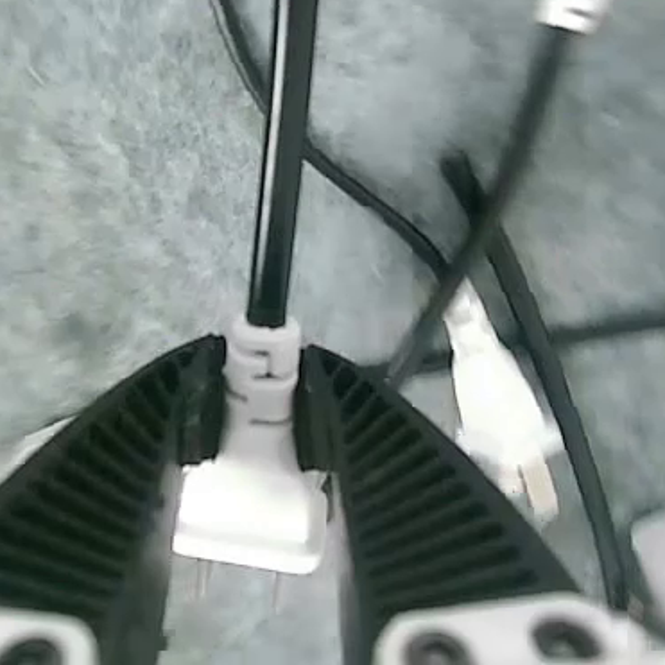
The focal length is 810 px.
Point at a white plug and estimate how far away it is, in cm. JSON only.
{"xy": [506, 432], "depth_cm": 17.1}
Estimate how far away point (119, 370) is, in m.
0.19
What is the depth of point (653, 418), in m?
0.19
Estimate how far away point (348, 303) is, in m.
0.18
